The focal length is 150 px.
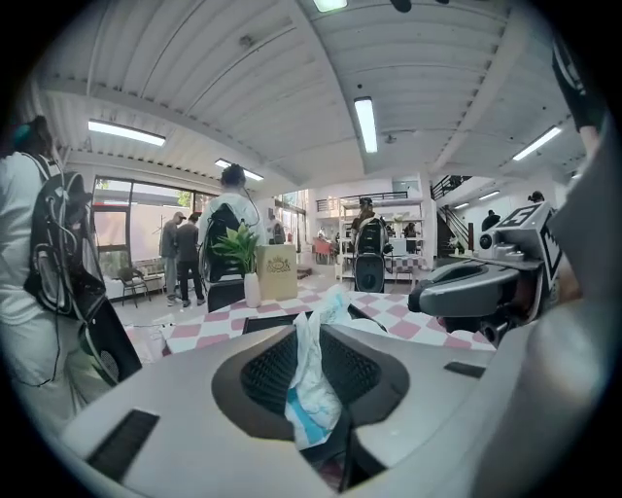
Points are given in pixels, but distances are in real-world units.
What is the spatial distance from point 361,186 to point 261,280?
438.7 centimetres

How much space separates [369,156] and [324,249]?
9.239 feet

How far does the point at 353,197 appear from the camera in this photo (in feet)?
13.435

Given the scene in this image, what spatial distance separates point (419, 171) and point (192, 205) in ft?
20.026

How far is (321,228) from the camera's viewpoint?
4.517 metres

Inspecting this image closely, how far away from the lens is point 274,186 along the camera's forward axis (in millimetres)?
4258

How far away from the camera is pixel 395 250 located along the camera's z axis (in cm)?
190.9

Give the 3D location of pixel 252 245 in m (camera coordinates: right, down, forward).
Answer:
(-0.214, -0.008, 0.505)

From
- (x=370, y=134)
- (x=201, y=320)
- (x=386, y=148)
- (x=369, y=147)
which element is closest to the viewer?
(x=201, y=320)

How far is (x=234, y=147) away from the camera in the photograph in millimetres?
2233

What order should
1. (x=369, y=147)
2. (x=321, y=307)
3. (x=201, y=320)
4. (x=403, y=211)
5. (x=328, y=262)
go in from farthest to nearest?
(x=328, y=262)
(x=403, y=211)
(x=369, y=147)
(x=201, y=320)
(x=321, y=307)

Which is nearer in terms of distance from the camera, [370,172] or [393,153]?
[393,153]

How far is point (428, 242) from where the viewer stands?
118.85 inches

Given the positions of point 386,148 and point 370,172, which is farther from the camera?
point 370,172

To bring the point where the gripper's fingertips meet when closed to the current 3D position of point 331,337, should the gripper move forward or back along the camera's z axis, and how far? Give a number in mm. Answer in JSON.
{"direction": "back", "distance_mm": 19}

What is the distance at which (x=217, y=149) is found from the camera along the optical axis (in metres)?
2.314

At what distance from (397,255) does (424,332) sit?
187.7cm

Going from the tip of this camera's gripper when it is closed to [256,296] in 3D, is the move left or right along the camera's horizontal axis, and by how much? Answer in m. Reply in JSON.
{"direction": "left", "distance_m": 0.210}

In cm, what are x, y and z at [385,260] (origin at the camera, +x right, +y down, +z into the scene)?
(103.1, 17.5, 192.0)

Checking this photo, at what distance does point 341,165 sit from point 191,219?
3499 millimetres

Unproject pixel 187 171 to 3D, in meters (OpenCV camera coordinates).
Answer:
(-3.225, -1.974, 2.860)

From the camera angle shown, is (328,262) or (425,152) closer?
(425,152)

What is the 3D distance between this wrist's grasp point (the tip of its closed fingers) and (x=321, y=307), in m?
0.012

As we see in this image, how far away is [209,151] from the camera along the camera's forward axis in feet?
7.638

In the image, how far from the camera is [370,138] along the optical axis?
6.136 feet

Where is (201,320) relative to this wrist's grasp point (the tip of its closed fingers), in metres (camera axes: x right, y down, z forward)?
(-0.358, 0.179, 0.264)

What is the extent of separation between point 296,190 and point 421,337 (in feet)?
14.504
